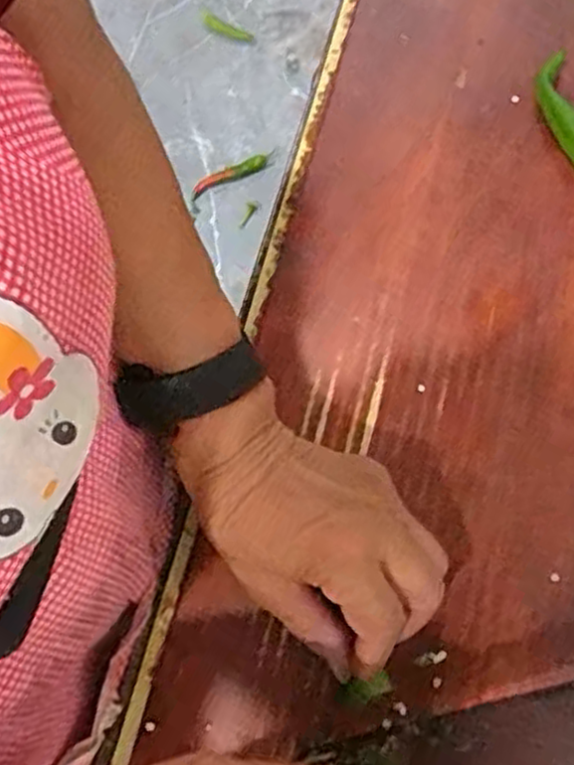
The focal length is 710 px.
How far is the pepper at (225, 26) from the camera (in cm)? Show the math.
Edges: (202, 17), (253, 42)
True span ≈ 10.5 cm
Span in pixels = √((253 - 202)² + (42 - 17)²) = 57 px
Distance = focal length · true span / span in pixels = 710 · 10.5 / 57 = 130.8 cm
